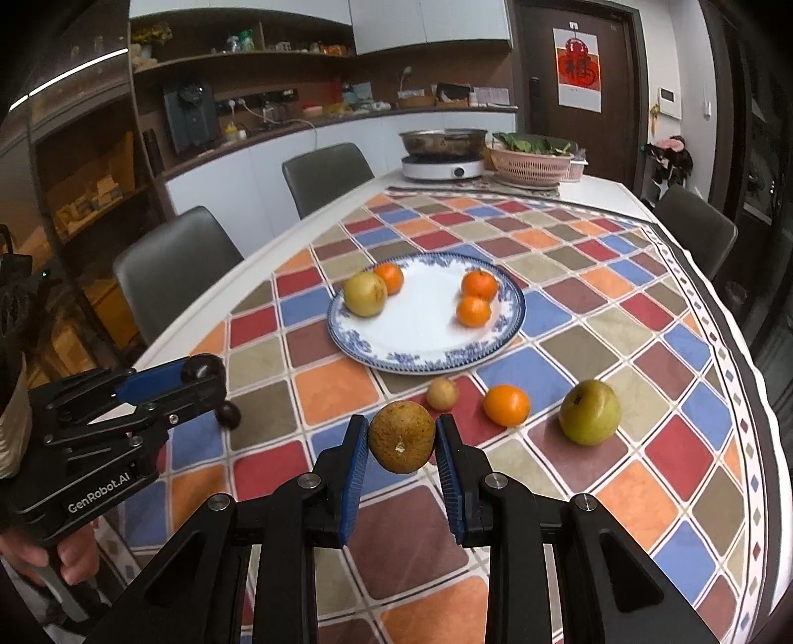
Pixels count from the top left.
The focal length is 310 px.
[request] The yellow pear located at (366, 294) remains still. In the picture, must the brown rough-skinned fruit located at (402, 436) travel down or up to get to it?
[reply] Up
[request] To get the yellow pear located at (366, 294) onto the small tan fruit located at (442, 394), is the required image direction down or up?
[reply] Down
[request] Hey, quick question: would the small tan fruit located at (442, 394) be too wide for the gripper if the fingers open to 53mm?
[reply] No
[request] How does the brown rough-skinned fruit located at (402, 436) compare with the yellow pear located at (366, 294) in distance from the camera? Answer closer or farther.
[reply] Closer
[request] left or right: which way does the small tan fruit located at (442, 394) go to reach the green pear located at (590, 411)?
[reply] Right
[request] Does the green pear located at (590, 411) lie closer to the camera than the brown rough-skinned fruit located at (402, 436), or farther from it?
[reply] Farther
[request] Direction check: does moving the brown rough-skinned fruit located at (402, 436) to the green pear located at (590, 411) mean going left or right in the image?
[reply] Right
